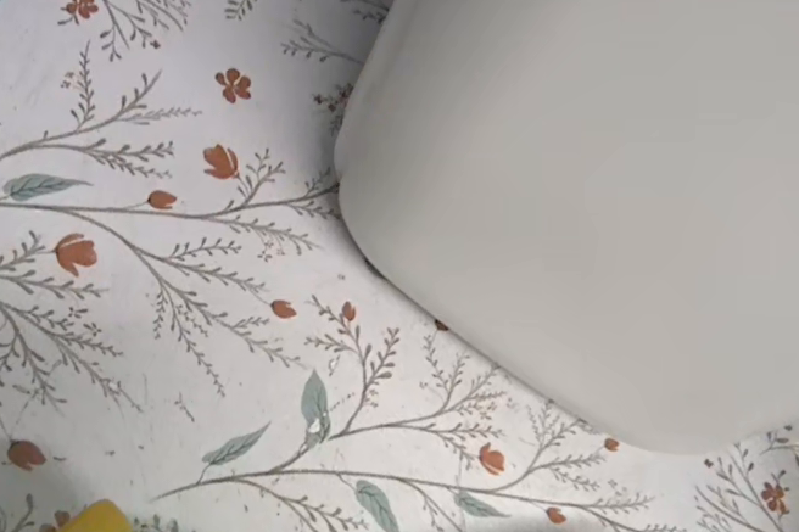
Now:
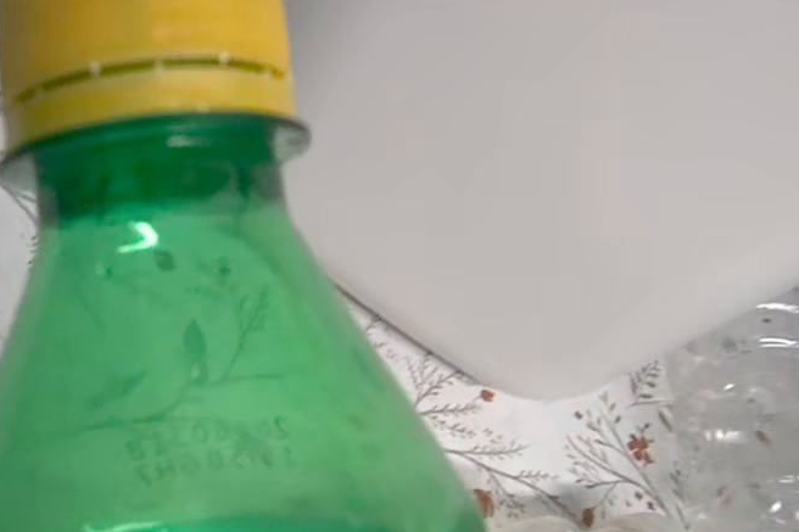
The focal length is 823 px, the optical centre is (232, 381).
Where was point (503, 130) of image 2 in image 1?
[648, 207]
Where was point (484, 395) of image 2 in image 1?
[608, 444]
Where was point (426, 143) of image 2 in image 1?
[563, 213]
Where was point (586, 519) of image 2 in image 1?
out of view
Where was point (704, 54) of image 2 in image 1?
out of view
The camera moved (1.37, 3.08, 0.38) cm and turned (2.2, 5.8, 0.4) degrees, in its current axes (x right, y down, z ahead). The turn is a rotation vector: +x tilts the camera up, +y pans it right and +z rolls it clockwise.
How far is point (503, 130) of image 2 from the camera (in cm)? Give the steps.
Same point in image 1: (648, 207)
Lens distortion: small, but non-square pixels can throw off triangulation
Depth: about 23.9 cm
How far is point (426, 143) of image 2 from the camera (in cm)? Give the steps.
Same point in image 1: (563, 213)
Lens distortion: small, but non-square pixels can throw off triangulation
Depth: about 25.4 cm
